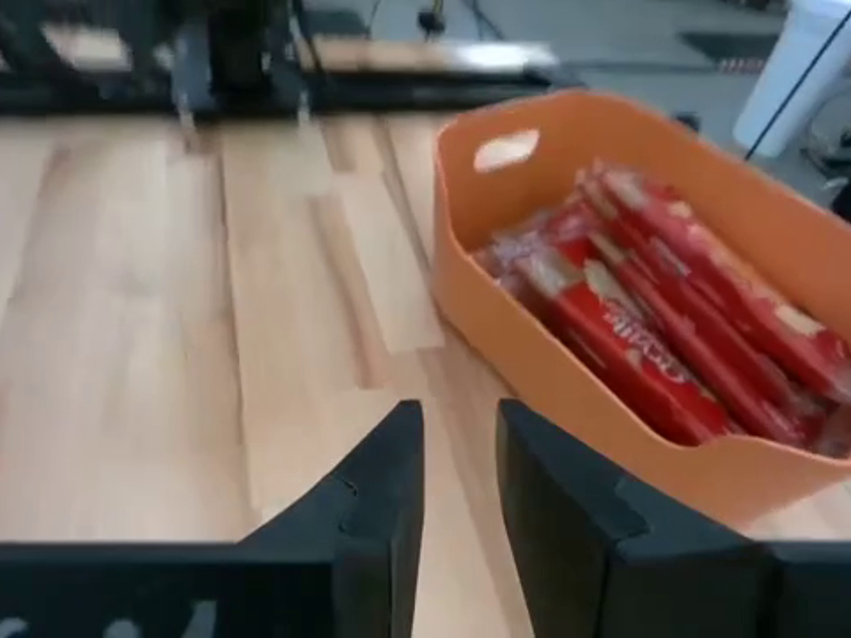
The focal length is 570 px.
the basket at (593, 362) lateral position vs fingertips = 0.087 m to the right
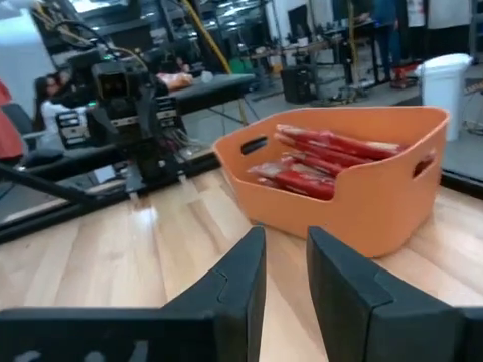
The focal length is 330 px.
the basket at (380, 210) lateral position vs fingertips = 0.106 m to the right
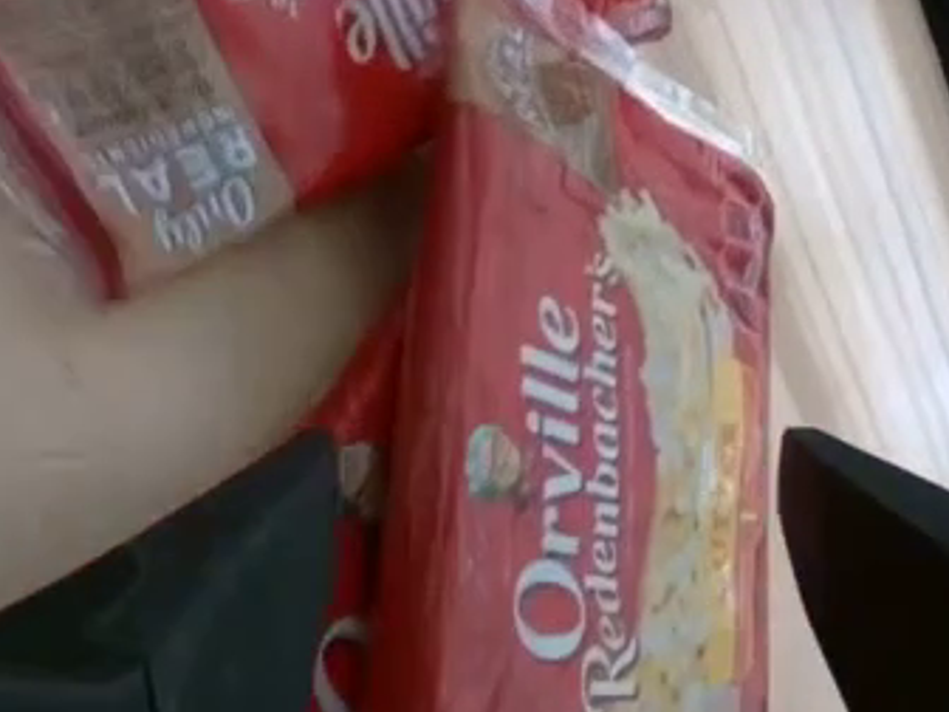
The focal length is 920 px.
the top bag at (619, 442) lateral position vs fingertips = 0.012 m to the right
